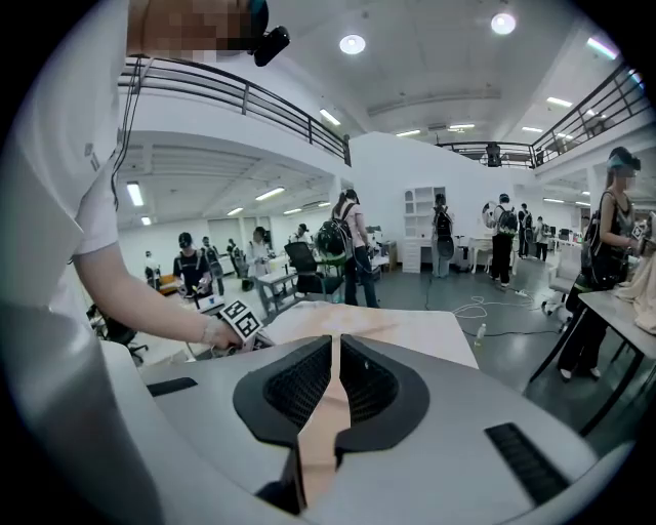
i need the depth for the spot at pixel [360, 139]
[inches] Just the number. 139.6
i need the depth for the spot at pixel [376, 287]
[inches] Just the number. 107.6
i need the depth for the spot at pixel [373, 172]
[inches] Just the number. 140.7
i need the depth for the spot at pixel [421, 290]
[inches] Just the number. 92.2
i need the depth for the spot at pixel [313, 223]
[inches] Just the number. 228.7
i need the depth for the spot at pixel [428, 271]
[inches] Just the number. 123.3
